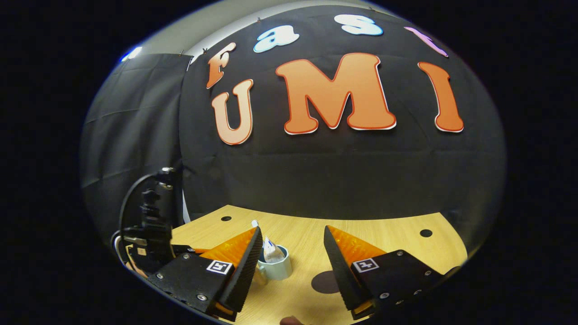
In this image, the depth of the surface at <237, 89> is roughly 53.1 centimeters.
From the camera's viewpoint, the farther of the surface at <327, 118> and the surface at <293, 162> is the surface at <293, 162>.
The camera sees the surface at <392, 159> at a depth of 36.6 centimeters.
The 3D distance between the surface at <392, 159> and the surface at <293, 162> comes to 34.3 centimeters.
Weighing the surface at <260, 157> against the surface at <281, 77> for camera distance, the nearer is the surface at <281, 77>.
